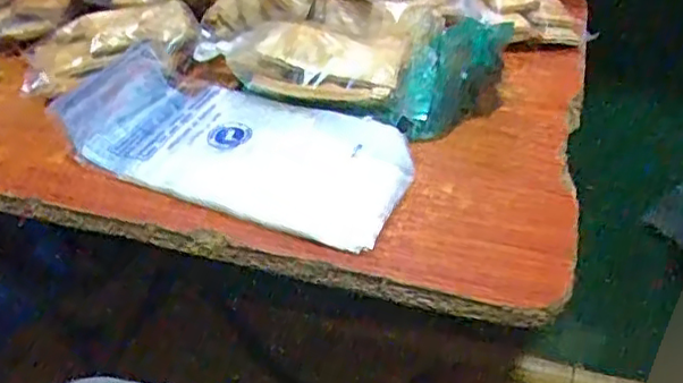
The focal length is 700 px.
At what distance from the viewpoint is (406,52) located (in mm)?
480

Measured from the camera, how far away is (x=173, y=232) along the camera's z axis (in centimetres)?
39.7

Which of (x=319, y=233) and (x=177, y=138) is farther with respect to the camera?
(x=177, y=138)

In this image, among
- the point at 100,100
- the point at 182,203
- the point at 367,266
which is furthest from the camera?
the point at 100,100

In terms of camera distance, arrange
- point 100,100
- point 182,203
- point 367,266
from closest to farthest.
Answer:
1. point 367,266
2. point 182,203
3. point 100,100

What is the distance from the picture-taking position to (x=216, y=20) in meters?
0.518

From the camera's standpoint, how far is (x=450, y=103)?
48.2 centimetres

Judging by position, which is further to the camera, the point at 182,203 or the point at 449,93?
the point at 449,93

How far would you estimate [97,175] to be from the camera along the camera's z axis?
429 mm

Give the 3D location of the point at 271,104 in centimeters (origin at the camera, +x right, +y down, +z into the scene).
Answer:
(-4.7, -5.9, 47.2)

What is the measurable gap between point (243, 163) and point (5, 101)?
202 millimetres

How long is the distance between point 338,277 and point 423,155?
11.4cm

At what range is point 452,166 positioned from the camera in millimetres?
444

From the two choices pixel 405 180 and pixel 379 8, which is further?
pixel 379 8

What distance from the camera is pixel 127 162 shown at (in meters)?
0.431

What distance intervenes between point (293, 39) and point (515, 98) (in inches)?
6.66

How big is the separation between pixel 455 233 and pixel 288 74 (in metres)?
0.155

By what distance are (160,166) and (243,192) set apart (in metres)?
0.057

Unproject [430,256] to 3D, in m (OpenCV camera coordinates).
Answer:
(0.049, 0.036, 0.383)

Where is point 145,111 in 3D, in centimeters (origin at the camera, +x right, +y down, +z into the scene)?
(-13.4, -5.5, 47.7)

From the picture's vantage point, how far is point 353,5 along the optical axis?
497mm

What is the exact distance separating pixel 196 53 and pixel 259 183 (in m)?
0.146

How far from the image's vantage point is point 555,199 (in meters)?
0.423
